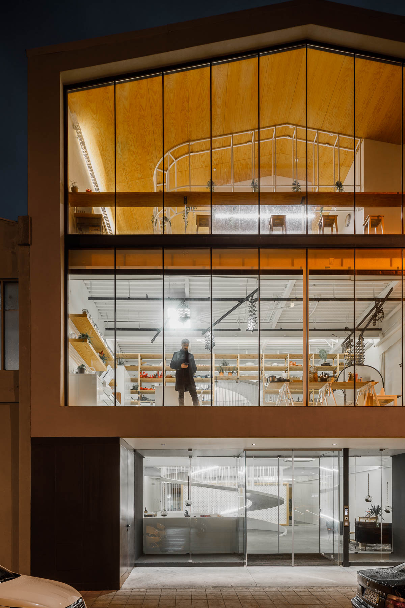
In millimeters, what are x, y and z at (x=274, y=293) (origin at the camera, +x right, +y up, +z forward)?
(1717, 263, 12242)

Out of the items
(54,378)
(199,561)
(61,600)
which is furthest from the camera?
(199,561)

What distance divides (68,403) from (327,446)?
6637 millimetres

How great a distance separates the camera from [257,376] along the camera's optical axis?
11844mm

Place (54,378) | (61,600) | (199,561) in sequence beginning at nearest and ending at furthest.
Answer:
(61,600) < (54,378) < (199,561)

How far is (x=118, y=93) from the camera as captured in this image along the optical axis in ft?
41.7

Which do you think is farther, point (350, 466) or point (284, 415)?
point (350, 466)

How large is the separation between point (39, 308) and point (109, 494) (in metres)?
4.30

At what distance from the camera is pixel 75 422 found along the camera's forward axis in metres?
11.1

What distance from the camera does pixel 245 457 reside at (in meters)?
13.6

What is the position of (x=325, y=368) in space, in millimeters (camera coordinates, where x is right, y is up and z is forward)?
(2911, -1517, 12070)

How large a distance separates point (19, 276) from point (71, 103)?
447cm

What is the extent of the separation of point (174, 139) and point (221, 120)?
1346 mm

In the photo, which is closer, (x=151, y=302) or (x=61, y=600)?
(x=61, y=600)

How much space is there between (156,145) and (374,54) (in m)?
5.96

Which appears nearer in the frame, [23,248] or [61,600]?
[61,600]

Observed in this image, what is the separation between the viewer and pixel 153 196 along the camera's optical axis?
12.5 metres

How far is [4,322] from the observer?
11969 mm

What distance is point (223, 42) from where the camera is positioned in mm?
12188

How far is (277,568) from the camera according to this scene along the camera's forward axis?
12531 millimetres

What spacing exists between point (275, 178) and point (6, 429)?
8.81 metres

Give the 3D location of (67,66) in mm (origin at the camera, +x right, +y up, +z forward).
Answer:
(-3137, 5524, 11898)

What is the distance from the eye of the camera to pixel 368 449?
46.1ft
